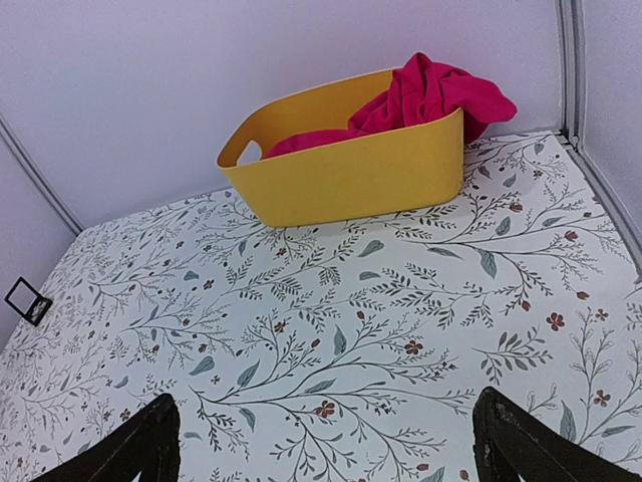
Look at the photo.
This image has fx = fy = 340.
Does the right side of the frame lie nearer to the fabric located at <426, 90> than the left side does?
yes
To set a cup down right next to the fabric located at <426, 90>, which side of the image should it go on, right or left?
right
